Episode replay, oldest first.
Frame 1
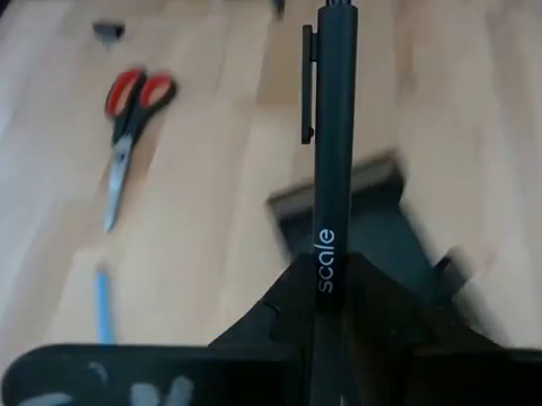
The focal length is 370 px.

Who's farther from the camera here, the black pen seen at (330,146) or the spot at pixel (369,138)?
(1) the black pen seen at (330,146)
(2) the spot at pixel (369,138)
(2)
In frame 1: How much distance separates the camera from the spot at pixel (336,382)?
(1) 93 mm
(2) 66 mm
(1)
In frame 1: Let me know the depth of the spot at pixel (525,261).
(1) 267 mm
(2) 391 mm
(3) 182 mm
(1)
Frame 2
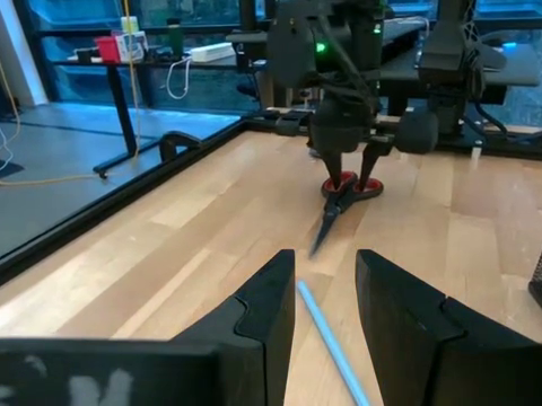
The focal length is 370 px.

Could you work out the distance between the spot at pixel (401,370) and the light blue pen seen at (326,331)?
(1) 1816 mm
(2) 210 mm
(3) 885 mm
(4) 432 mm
(2)
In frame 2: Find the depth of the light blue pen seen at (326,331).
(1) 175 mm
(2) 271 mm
(2)
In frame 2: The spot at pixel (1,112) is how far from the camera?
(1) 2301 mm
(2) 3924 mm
(2)
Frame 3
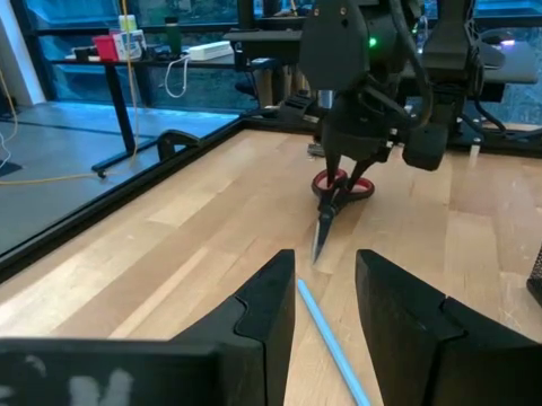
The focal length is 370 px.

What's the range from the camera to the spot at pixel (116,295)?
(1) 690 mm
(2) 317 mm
(2)
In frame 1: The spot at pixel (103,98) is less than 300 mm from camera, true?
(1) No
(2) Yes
(1)
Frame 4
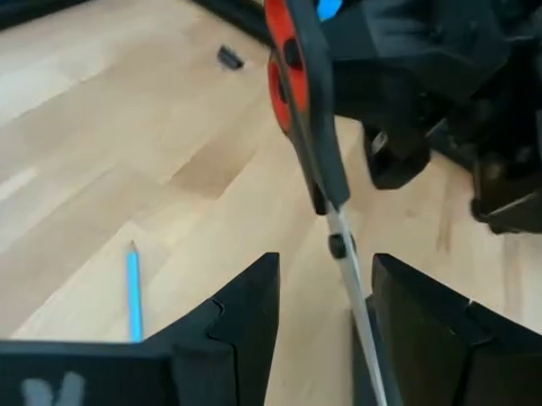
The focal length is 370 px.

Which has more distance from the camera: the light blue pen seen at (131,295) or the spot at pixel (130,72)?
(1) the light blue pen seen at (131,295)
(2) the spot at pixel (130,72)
(2)
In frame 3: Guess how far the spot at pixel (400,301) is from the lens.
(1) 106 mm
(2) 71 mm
(2)
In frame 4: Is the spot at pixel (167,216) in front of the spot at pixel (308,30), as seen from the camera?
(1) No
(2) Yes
(1)
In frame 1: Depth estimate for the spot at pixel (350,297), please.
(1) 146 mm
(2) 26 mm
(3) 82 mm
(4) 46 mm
(3)
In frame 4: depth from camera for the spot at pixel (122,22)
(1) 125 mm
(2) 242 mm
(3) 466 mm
(3)
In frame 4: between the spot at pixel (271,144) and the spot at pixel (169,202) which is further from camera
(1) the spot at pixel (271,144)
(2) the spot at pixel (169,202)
(1)
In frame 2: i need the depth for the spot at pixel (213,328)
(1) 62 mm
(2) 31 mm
(1)
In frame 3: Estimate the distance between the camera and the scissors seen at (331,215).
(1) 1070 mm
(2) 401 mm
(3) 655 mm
(2)
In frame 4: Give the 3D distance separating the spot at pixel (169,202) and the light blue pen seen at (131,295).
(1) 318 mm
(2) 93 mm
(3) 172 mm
(2)
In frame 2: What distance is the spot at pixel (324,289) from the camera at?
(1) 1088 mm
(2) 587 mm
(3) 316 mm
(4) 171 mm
(3)
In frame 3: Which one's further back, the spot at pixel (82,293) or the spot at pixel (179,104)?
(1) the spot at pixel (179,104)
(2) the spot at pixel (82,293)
(1)
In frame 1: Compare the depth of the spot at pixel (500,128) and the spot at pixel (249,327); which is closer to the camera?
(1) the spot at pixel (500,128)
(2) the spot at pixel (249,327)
(2)
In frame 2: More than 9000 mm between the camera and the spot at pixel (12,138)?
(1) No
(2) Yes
(1)
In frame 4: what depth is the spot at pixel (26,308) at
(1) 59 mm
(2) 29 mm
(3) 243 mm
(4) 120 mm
(3)
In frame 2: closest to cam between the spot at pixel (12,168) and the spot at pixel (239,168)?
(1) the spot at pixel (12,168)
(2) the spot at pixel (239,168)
(2)
